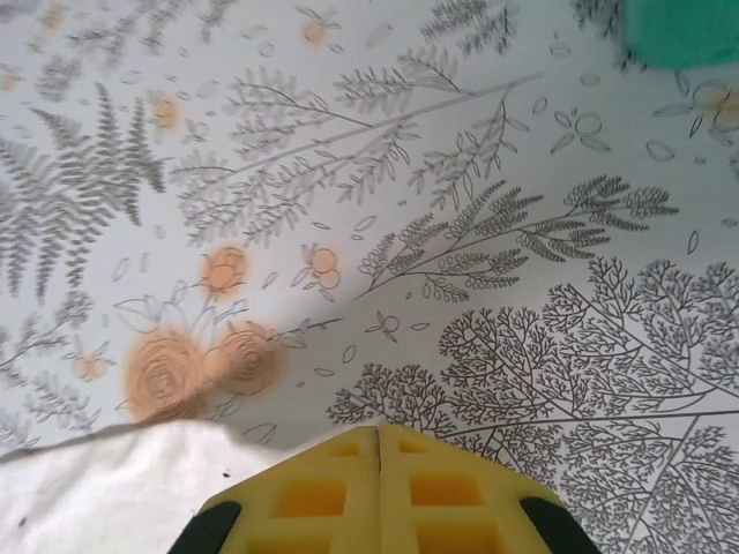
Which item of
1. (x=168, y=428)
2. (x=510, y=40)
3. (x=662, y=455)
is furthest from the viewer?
(x=168, y=428)

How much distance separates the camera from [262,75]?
193 millimetres

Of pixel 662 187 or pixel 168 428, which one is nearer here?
pixel 662 187

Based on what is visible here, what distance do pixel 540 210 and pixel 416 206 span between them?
4.4 centimetres

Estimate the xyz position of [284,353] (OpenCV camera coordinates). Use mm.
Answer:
(-35, 31, 180)

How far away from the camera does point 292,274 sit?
18.1cm

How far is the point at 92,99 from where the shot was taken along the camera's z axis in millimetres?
220

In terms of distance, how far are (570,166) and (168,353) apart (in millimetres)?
178

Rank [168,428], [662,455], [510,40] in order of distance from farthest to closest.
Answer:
[168,428] → [510,40] → [662,455]

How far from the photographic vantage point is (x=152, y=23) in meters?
0.213

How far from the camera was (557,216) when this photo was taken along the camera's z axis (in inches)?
6.10

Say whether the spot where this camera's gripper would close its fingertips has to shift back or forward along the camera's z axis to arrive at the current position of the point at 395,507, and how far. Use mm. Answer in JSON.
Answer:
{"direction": "back", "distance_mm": 30}

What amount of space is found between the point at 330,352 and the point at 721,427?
0.130 metres

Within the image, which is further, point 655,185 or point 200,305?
point 200,305

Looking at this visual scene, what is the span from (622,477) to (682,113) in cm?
12.0

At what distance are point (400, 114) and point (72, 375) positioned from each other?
190 mm

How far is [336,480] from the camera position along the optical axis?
0.230 ft

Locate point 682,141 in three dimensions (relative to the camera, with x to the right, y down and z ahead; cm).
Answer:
(10.1, -4.4, 14.6)

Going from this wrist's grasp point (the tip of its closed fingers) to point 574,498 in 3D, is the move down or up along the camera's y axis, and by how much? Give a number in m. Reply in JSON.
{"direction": "down", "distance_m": 0.037}

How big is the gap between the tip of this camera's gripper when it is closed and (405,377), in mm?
73

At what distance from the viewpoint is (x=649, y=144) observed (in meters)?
0.149

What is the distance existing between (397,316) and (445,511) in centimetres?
10.7

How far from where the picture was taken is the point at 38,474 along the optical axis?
0.689ft

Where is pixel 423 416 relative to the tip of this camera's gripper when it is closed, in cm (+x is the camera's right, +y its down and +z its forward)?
(1.7, 1.5, 6.9)

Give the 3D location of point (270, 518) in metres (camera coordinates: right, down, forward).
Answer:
(-0.014, 0.033, 0.060)

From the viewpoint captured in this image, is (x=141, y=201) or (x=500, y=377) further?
(x=141, y=201)

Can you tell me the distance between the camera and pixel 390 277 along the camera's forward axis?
0.170 meters
